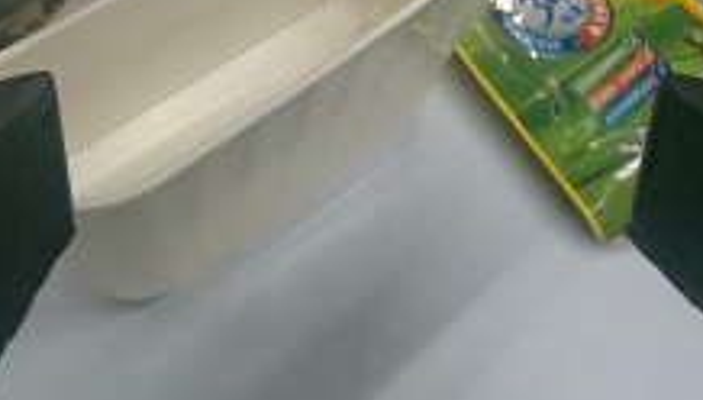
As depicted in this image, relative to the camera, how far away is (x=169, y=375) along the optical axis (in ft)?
0.64

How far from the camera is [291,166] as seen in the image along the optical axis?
0.17 m

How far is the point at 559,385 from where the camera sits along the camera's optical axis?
0.686ft

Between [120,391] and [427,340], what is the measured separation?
0.09m

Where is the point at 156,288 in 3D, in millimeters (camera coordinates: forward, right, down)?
(188, -53, 24)

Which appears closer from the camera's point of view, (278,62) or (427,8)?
(427,8)

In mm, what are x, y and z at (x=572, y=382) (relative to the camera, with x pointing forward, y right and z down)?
(210, 63, 52)

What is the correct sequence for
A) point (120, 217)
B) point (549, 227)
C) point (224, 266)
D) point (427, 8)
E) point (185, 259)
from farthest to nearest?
point (549, 227)
point (224, 266)
point (185, 259)
point (427, 8)
point (120, 217)

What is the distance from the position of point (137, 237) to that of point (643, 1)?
202 mm

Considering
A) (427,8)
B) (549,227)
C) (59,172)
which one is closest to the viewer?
(59,172)

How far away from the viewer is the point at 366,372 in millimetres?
202

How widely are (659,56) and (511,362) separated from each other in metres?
0.12

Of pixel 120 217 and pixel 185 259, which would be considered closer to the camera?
pixel 120 217

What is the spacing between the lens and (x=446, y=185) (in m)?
0.23

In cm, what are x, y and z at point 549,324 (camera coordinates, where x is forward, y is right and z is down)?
(21.7, 5.9, 3.7)

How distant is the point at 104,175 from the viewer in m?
0.21

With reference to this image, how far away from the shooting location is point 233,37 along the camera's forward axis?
0.750 feet

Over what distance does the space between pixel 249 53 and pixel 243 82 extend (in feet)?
0.04

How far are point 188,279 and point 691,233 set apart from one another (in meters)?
0.14

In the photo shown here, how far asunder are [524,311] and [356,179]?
0.07 metres

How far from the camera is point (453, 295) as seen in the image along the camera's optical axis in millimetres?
216

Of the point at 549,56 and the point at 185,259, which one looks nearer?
the point at 185,259

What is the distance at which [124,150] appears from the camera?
0.712 feet
